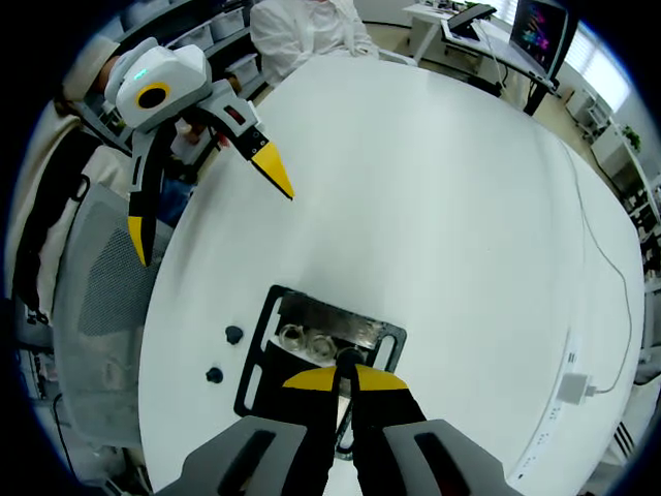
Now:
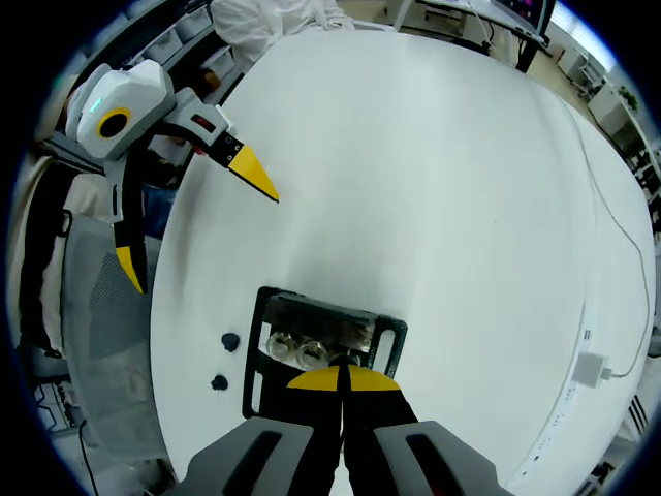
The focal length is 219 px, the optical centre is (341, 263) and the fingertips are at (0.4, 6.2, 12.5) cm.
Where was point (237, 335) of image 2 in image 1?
[240, 329]
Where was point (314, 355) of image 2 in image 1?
[322, 349]
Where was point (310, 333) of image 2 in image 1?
[320, 326]
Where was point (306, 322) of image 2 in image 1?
[317, 315]
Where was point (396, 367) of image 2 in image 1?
[393, 370]
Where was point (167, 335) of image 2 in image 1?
[165, 322]
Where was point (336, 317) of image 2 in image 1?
[345, 315]
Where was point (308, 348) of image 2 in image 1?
[317, 342]
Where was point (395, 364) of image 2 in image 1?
[392, 368]
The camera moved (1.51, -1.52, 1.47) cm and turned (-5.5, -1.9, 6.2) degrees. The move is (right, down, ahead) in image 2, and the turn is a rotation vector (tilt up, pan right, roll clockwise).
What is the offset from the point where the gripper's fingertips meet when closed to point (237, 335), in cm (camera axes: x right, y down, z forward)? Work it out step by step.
Same point in image 1: (240, 329)
Lens distortion: too large to triangulate
Estimated depth ~ 19.4 cm
Right of the camera ~ -10.4 cm
Down from the camera ~ 7.2 cm
Offset = (right, down, depth) - fingertips = (-10.4, 7.2, 19.4) - (0.4, 6.2, 12.5) = (-10.8, 1.0, 6.9) cm
Would closing now pinch that exact spot? no
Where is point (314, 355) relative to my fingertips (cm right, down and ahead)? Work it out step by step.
Same point in image 1: (322, 349)
Lens distortion: too large to triangulate
Estimated depth ~ 13.5 cm
Right of the camera ~ -1.8 cm
Down from the camera ~ 6.1 cm
Offset = (right, down, depth) - fingertips = (-1.8, 6.1, 13.5) - (0.4, 6.2, 12.5) = (-2.2, -0.1, 1.0) cm
Would closing now pinch that exact spot? maybe
